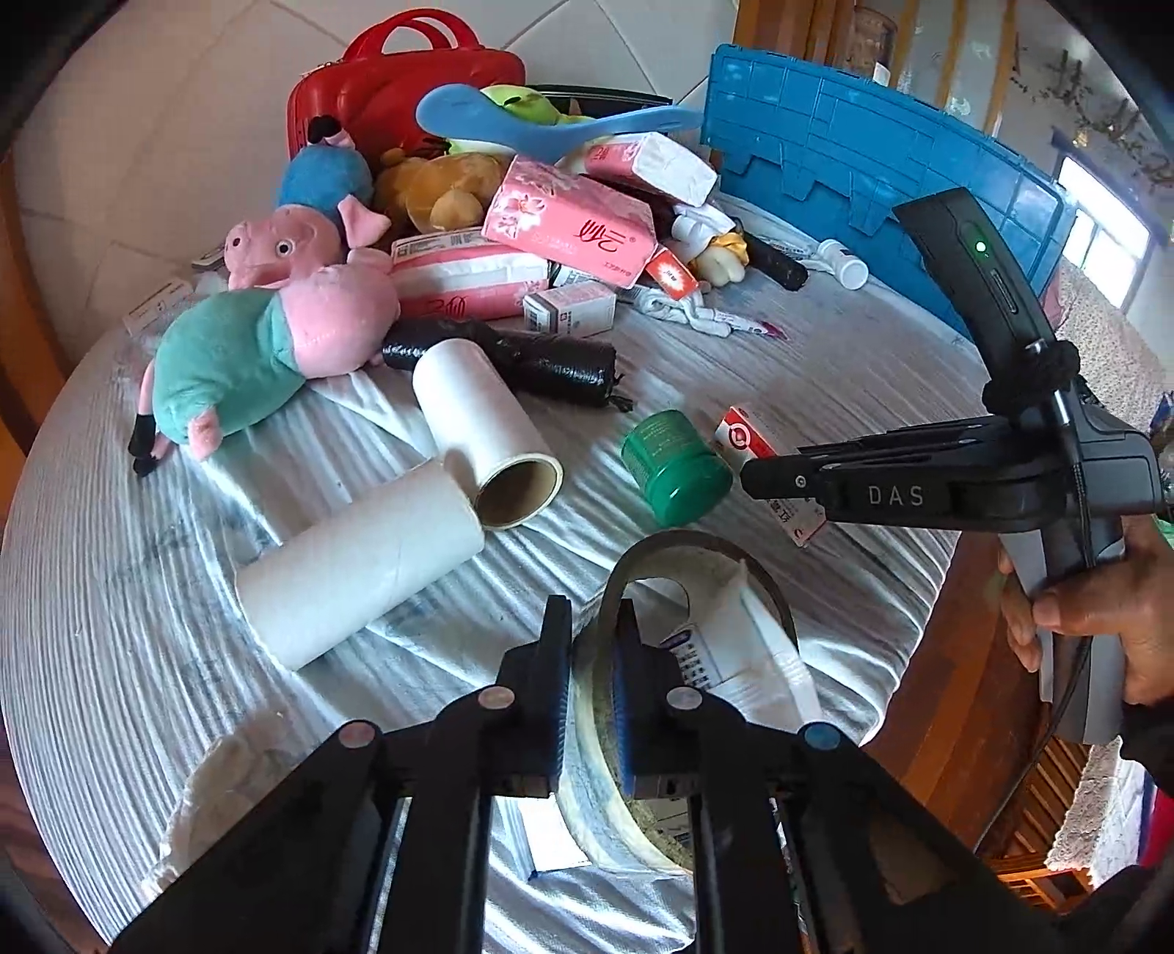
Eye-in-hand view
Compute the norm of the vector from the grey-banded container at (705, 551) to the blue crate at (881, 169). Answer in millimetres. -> approximately 595 mm
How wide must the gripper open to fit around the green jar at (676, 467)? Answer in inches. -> approximately 1.5 in
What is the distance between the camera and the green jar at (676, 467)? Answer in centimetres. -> approximately 19.3 cm
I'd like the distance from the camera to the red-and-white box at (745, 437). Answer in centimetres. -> approximately 20.6 cm
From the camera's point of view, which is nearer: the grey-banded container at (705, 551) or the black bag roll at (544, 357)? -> the grey-banded container
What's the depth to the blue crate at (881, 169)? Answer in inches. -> approximately 14.4 in
